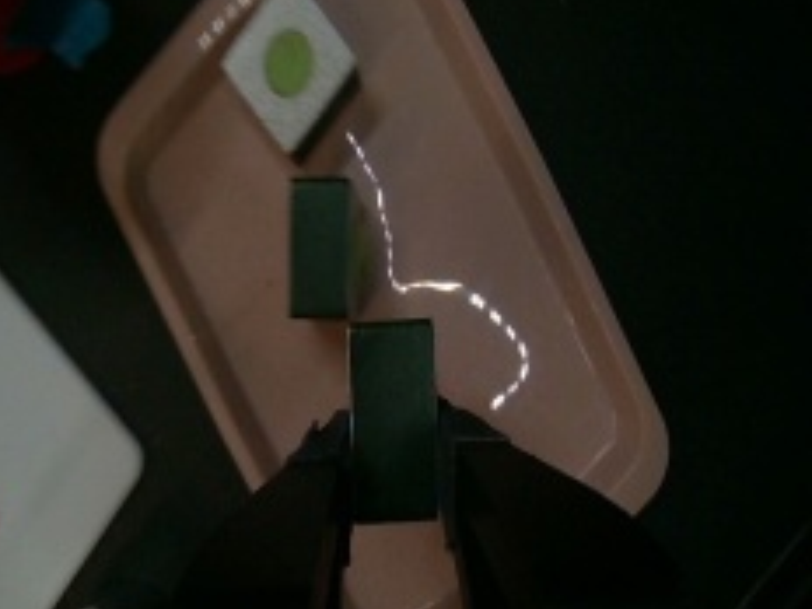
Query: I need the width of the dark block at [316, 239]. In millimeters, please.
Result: That'd be about 20 mm.
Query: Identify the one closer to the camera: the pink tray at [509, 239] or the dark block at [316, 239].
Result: The dark block is nearer.
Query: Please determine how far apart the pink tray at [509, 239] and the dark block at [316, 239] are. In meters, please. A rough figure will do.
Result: About 0.08 m apart.
